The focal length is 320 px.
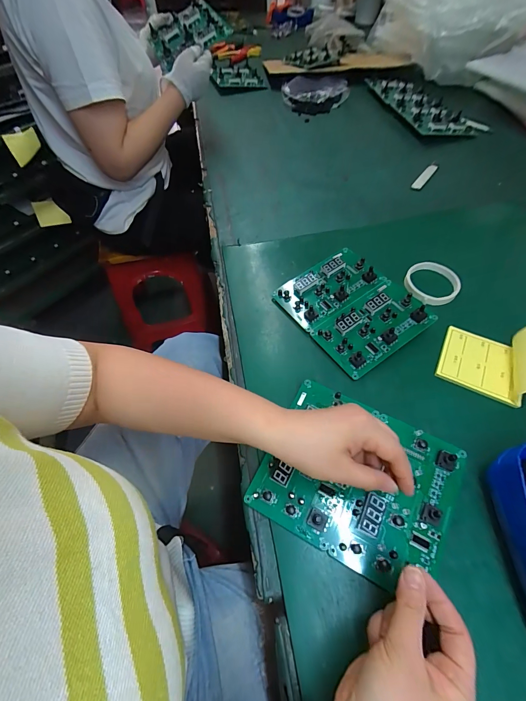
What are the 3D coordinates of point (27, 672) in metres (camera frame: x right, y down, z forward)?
(-0.108, 0.148, 0.146)

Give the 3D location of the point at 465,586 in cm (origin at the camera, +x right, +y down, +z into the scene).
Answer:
(20.2, 23.5, 31.5)

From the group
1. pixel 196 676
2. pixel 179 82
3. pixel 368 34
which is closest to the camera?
pixel 196 676

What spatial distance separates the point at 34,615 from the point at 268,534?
0.23 m

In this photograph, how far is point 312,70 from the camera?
1143 mm

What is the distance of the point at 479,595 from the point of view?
1.027 ft

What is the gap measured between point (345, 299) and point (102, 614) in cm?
46.2

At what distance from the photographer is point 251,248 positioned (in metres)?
0.62

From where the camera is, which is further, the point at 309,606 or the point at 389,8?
the point at 389,8

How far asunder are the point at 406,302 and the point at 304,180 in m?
0.44

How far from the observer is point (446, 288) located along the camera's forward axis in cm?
56.5

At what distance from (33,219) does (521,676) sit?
162.0 centimetres

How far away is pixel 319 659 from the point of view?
28.5cm

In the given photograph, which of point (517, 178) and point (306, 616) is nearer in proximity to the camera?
point (306, 616)

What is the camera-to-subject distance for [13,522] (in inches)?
6.71

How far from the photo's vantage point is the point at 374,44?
54.19 inches

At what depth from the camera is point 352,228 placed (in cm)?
65.4

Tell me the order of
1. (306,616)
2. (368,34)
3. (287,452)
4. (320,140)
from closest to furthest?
(287,452)
(306,616)
(320,140)
(368,34)

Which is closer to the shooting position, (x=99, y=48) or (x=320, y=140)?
(x=99, y=48)

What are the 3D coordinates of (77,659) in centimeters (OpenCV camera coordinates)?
(-9.5, 15.9, 16.3)

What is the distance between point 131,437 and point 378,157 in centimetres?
84.2

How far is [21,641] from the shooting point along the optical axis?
149 mm

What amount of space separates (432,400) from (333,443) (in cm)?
24.2
